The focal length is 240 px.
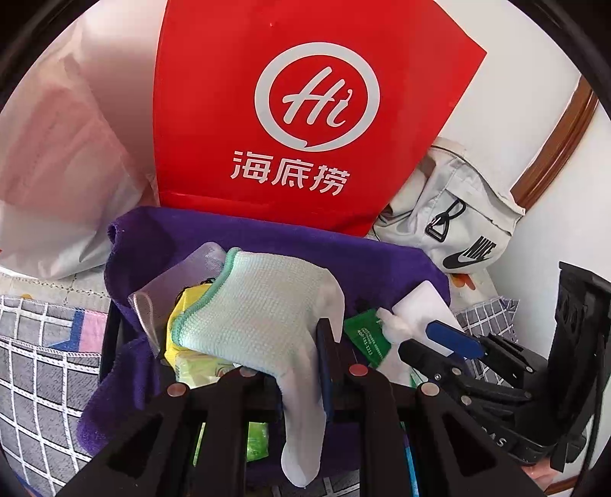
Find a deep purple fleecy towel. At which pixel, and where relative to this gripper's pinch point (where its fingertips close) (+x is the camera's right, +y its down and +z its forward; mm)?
(267, 237), offset (-31, -61, 86)

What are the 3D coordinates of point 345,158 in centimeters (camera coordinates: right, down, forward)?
(3.5, -8.6, 17.1)

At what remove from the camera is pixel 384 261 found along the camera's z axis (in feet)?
0.859

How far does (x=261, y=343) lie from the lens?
0.086 metres

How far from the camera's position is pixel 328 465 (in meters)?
0.136

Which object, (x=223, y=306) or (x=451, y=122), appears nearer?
(x=223, y=306)

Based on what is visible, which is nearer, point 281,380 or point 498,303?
point 281,380

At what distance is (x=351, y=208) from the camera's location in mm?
221

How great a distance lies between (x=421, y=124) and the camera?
147 millimetres

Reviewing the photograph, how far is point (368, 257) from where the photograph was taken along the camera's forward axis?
0.255m

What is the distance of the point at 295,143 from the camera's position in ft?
0.509

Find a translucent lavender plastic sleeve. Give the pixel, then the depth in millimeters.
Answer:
(180, 275), 176 millimeters

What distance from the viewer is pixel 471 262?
311 mm

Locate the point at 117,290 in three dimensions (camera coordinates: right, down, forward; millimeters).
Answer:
(-127, 17, 125)

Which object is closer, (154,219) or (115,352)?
(115,352)

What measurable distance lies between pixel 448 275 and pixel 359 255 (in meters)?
0.213

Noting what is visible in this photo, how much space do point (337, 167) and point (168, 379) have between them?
0.206m

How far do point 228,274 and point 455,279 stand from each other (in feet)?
1.251

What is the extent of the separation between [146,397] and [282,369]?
0.121 metres
